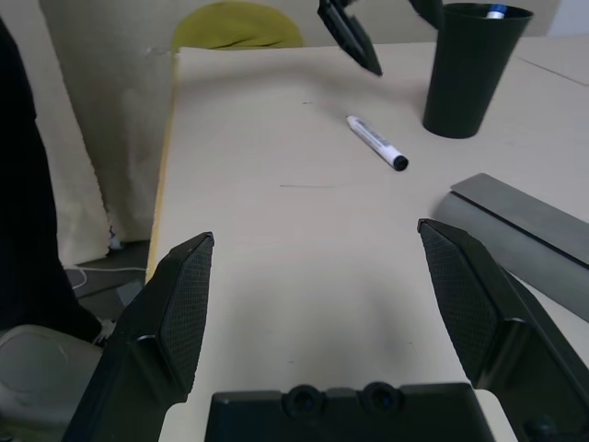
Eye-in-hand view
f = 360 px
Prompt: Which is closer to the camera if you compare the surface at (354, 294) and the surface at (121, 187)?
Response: surface at (354, 294)

